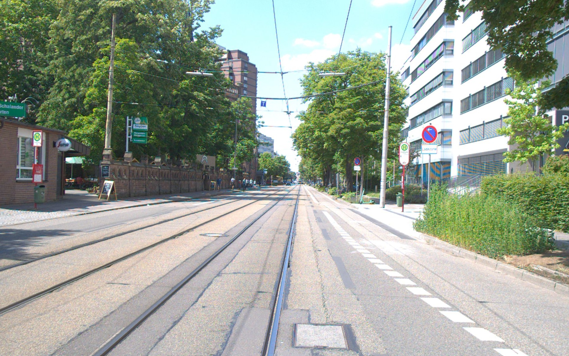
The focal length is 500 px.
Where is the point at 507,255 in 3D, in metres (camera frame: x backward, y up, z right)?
(-10.72, -1.59, 4.77)

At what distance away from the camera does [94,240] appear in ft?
40.1

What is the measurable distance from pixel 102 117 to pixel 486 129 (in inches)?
1292

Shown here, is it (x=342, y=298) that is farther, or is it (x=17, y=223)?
(x=17, y=223)

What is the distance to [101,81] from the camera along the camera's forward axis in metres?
34.3

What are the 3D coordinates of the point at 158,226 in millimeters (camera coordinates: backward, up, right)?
(-16052, -1480, -4021)

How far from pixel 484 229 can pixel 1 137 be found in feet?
62.0

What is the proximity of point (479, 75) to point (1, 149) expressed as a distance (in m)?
40.8

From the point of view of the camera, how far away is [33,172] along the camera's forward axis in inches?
946

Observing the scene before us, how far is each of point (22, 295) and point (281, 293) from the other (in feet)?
11.2

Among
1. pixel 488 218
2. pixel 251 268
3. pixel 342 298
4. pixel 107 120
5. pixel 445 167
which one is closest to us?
pixel 342 298

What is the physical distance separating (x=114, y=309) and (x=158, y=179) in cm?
3527

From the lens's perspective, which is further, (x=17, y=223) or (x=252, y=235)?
(x=17, y=223)

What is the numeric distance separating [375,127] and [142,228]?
27240 mm

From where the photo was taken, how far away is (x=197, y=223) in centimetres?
1750

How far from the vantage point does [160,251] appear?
1067 centimetres

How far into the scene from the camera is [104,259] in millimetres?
9454

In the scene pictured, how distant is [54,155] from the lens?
25436 millimetres

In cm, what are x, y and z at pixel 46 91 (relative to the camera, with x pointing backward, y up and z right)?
(-5152, 834, -2422)

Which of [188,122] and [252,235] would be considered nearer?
[252,235]

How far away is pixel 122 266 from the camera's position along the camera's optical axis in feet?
28.4

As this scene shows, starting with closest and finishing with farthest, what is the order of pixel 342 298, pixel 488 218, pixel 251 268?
1. pixel 342 298
2. pixel 251 268
3. pixel 488 218

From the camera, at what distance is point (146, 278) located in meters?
7.76
